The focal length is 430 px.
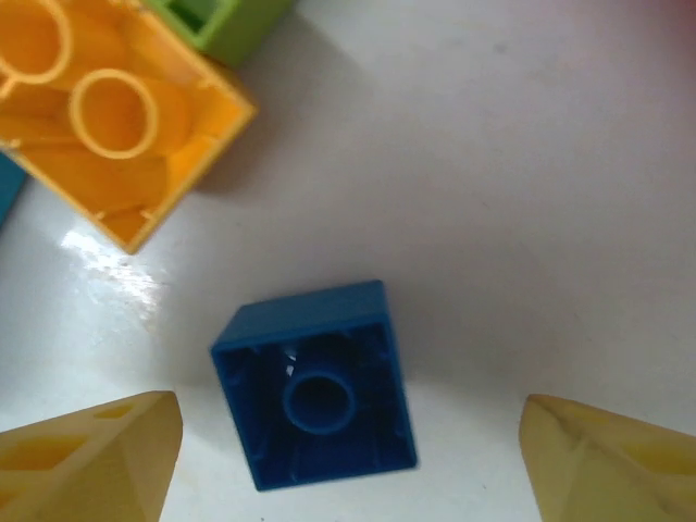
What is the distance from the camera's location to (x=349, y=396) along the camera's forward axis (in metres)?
0.077

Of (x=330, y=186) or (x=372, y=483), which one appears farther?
(x=372, y=483)

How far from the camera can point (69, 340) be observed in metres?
0.100

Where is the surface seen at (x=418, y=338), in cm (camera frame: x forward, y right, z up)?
(9.7, 1.6, -1.8)

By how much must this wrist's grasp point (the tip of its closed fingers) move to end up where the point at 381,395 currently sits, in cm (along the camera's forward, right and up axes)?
(-1.2, 0.5, 0.8)

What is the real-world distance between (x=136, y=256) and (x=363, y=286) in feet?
0.166

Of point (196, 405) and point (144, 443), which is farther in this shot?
point (196, 405)

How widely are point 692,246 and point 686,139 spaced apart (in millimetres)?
22

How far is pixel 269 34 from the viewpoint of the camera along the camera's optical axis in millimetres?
79

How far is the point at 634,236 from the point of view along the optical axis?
0.291 feet

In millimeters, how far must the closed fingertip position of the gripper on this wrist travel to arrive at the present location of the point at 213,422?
37

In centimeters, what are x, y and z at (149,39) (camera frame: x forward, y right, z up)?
(7.3, -3.4, 3.8)

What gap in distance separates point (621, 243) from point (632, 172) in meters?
0.015

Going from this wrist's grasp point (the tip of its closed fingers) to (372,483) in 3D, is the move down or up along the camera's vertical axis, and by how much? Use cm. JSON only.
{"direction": "down", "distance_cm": 2.3}

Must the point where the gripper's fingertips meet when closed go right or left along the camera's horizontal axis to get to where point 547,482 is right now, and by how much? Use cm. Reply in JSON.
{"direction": "right", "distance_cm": 3.8}

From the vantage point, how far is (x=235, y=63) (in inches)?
3.04

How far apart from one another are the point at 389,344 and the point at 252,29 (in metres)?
0.057

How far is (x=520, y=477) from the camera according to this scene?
0.351 feet

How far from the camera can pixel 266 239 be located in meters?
0.092

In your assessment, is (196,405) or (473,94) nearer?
(473,94)

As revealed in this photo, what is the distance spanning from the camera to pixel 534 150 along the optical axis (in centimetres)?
8.5

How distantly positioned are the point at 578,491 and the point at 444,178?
61 mm

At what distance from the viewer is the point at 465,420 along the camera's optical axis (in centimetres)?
10.3

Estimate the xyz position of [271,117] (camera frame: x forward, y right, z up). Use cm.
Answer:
(8.5, -1.5, 2.8)

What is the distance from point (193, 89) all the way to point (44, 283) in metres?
0.059
